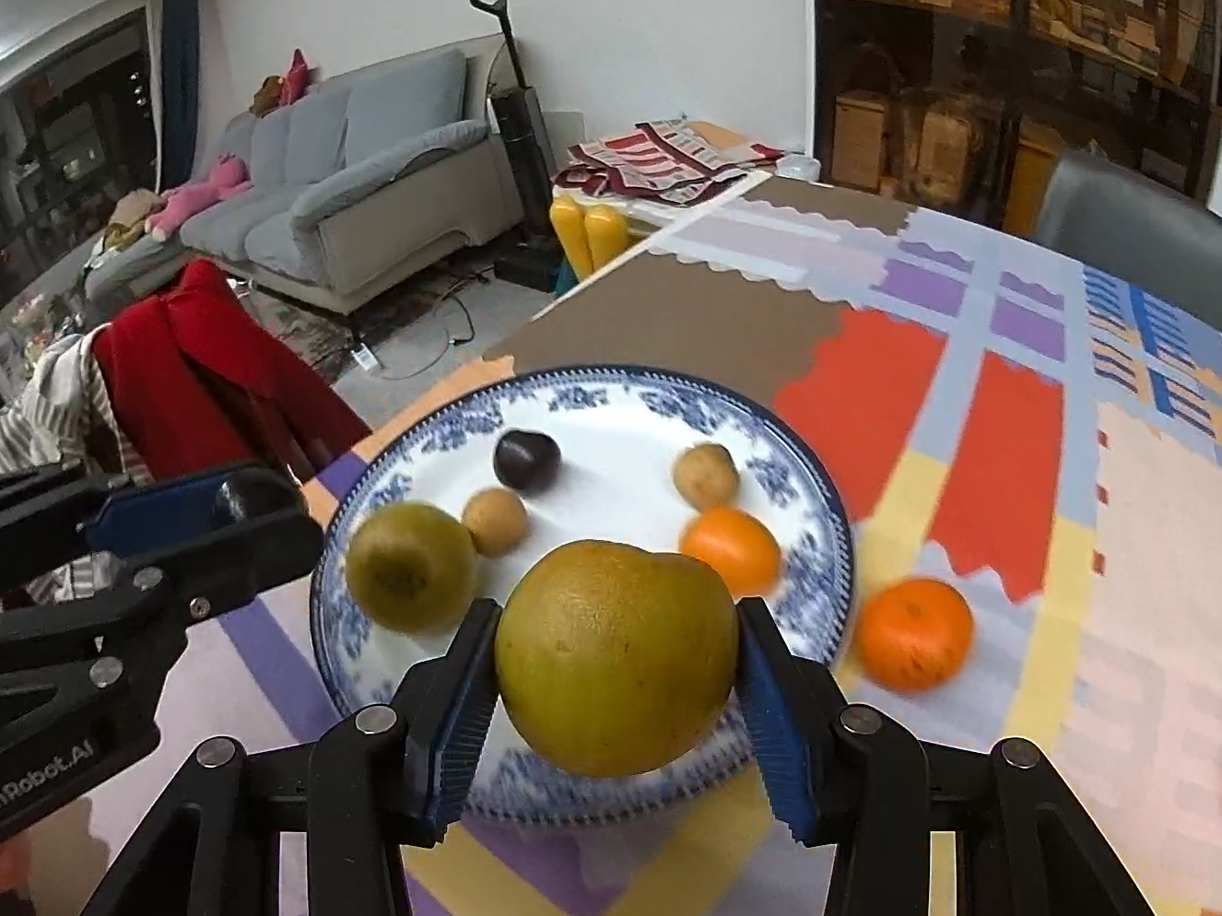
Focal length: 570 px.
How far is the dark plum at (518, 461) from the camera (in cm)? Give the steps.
Actual size ≈ 2.8 cm
Endpoints: (493, 458), (559, 466)
Size in the image = √((559 − 493)² + (466 − 458)²) = 66 px
Depth = focal length × actual size ÷ size in the image = 570 × 2.8 ÷ 66 = 24.2 cm
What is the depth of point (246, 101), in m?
2.755
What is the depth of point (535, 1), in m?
1.406
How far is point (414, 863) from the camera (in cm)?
14.1
